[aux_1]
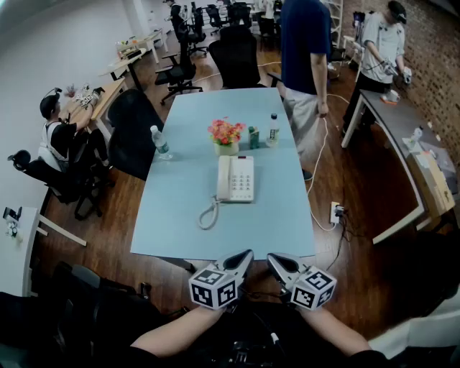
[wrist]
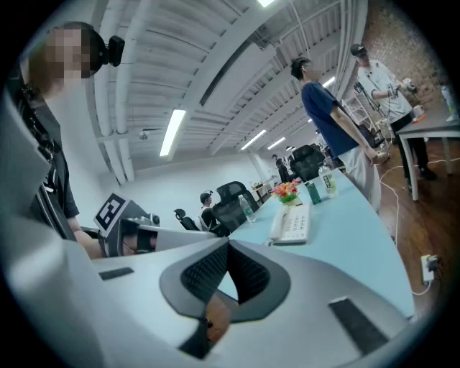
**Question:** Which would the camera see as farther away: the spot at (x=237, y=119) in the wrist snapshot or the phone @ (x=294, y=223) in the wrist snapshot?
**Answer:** spot at (x=237, y=119) in the wrist snapshot

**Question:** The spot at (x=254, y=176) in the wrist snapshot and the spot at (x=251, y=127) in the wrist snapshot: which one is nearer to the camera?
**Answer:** spot at (x=251, y=127) in the wrist snapshot

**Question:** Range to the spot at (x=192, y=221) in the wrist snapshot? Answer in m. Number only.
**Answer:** 1.69

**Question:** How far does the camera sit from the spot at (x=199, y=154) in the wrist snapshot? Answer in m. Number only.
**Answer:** 3.55

